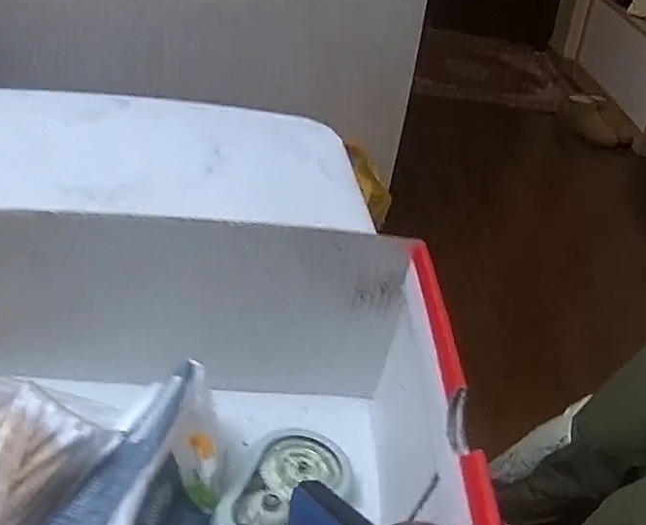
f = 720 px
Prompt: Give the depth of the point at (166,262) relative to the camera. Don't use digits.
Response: Three hundred seventeen millimetres

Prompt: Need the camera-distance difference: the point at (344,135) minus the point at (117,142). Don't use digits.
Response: Eight hundred eighty-six millimetres

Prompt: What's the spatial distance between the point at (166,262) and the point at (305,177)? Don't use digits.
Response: Two hundred forty-eight millimetres

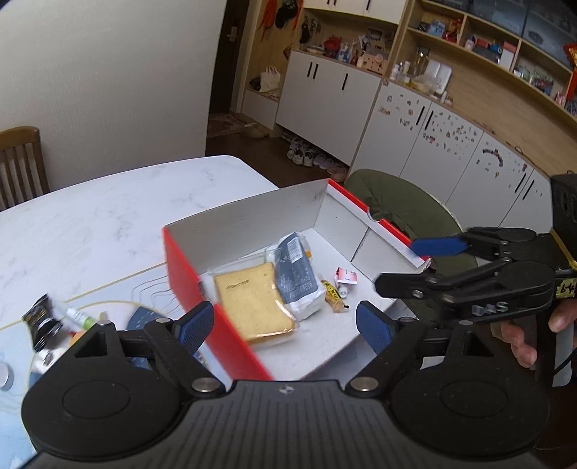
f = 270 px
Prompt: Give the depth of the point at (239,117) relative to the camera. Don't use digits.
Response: Two thousand eight hundred fifty-six millimetres

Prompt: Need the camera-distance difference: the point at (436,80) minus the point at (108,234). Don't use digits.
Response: One thousand one hundred thirty-five millimetres

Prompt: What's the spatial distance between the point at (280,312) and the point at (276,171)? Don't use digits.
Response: One thousand nine hundred ninety-nine millimetres

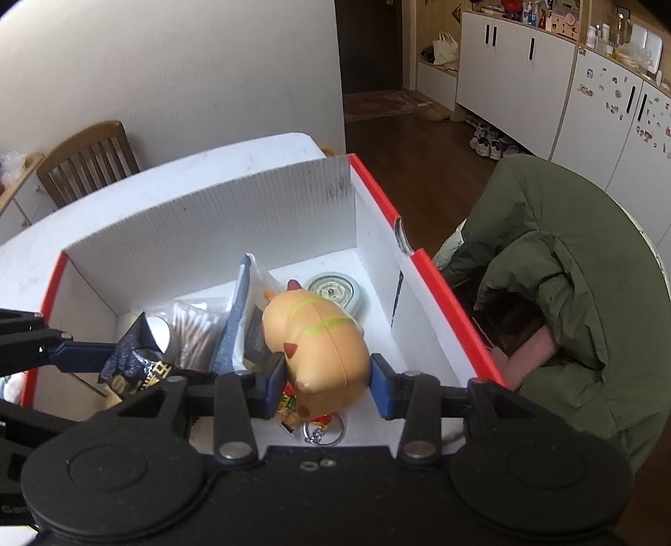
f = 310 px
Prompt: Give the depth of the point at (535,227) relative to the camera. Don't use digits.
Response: Three hundred seventy-seven millimetres

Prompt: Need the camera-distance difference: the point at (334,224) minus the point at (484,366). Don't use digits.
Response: One hundred fifty-eight millimetres

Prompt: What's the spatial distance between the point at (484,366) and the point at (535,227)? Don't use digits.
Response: Three hundred sixty-four millimetres

